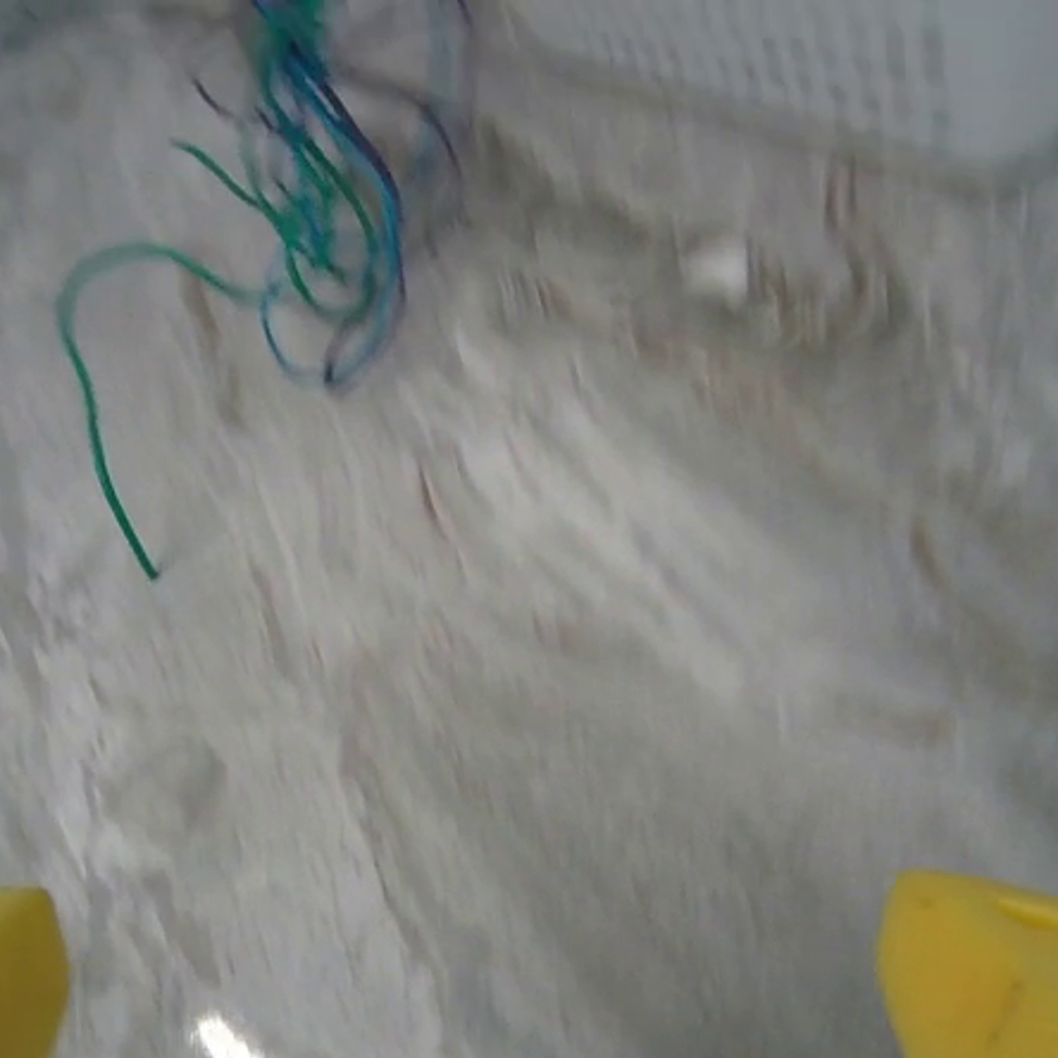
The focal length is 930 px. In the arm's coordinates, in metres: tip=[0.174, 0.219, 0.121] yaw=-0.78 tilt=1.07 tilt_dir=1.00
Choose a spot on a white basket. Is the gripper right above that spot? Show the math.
White basket: pixel (963, 82)
Spot straight below the gripper: (669, 1050)
Error right in the image: about 0.108 m
Error up in the image: about 0.202 m
Image right, in the arm's axes = (cos(yaw), sin(yaw)) = (cos(-0.78), sin(-0.78)) = (0.711, -0.703)
Image up, in the arm's axes = (-sin(yaw), cos(yaw)) = (0.703, 0.711)
Move = error right * image right + error up * image up = 0.108 * (0.711, -0.703) + 0.202 * (0.703, 0.711) = (0.219, 0.068) m
New position = tip + move = (0.174, 0.219) + (0.219, 0.068) = (0.393, 0.287) m
Distance to move = sqrt(0.219^2 + 0.068^2) = 0.229 m
Lined up (within 0.02 m)? 0.229 >= 0.02, so no
